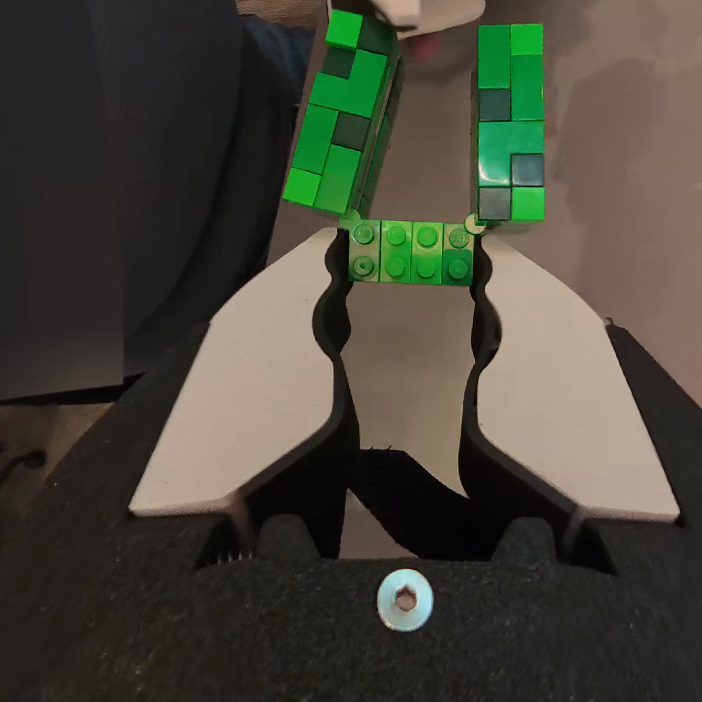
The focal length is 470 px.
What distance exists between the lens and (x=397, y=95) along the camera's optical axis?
0.13m

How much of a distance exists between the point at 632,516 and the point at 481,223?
0.232 feet

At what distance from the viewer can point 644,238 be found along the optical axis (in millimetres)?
200

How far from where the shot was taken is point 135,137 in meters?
0.26

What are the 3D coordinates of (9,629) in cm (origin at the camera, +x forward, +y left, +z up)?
(6.1, 3.5, -2.8)

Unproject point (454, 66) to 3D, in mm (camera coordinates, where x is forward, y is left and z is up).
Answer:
(250, -62, 168)

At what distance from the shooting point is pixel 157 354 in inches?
15.73

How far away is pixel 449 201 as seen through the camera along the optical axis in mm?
260

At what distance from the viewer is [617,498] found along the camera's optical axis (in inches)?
2.48

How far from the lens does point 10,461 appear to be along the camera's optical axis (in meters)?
2.19

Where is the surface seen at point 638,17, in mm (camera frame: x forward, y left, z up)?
(190, -140, 161)

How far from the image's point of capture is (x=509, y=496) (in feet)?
0.23

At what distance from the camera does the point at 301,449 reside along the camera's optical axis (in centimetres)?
7.3

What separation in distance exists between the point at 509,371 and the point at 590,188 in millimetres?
181
